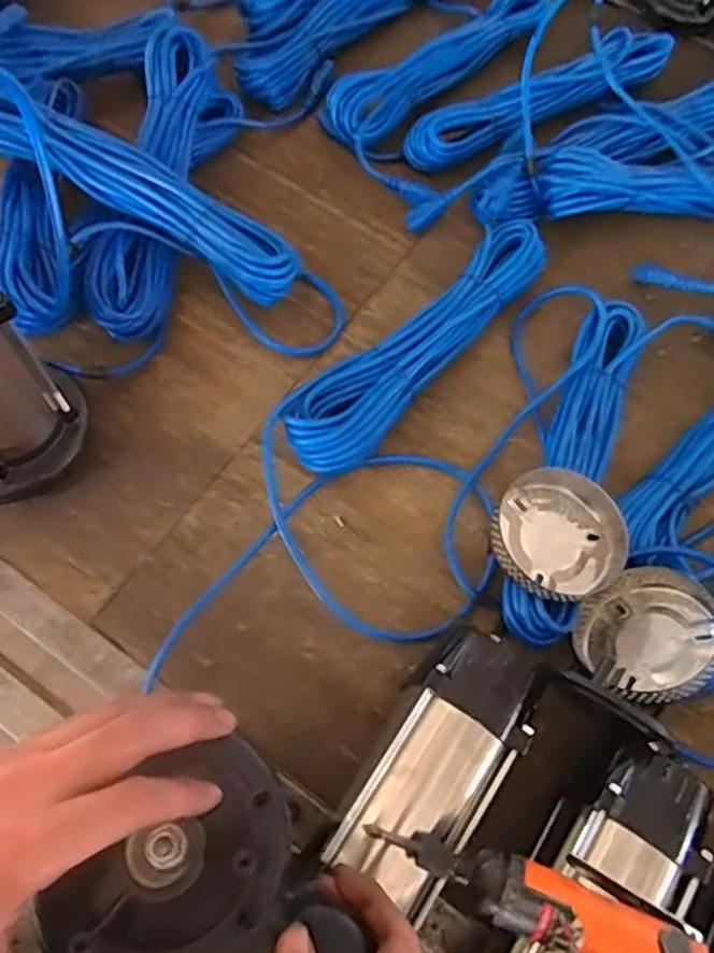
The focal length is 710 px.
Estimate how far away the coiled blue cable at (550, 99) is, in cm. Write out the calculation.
Opposite edges: (405, 159), (672, 39)
Real size ~ 33.2 cm
Apparent size = sqrt((672 - 405)**2 + (159 - 39)**2) = 293 px
Distance from the camera = focal length * real size / apparent size = 710 * 33.2 / 293 = 80.5 cm
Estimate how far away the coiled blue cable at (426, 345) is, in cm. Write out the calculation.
Opposite edges: (292, 453), (544, 245)
Real size ~ 32.0 cm
Apparent size = sqrt((544 - 292)**2 + (453 - 245)**2) = 327 px
Distance from the camera = focal length * real size / apparent size = 710 * 32.0 / 327 = 69.5 cm
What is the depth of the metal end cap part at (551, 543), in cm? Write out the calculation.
Opposite edges: (490, 535), (628, 535)
Real size ~ 11.3 cm
Apparent size = 628 - 490 = 138 px
Distance from the camera = focal length * real size / apparent size = 710 * 11.3 / 138 = 58.1 cm
